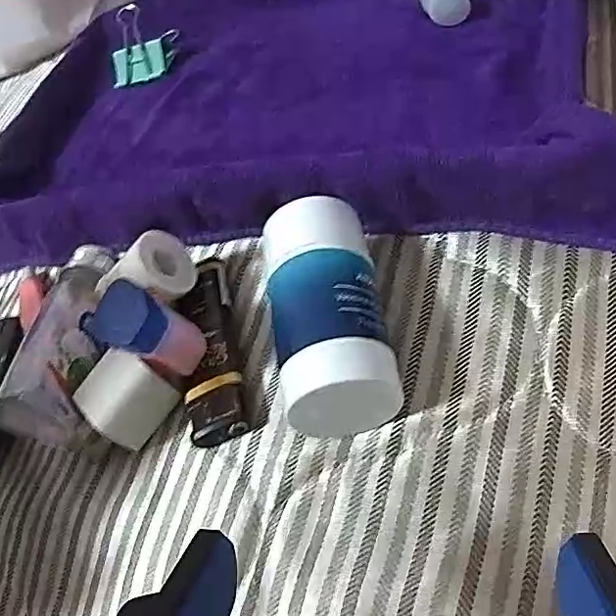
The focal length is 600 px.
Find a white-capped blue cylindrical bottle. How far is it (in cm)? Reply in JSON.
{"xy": [327, 327], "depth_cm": 17.1}
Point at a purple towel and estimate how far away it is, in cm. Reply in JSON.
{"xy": [311, 75], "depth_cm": 28.1}
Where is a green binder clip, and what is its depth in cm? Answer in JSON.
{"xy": [137, 62], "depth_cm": 32.3}
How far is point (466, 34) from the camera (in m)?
0.268
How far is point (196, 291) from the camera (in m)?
0.222
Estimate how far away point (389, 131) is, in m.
0.245
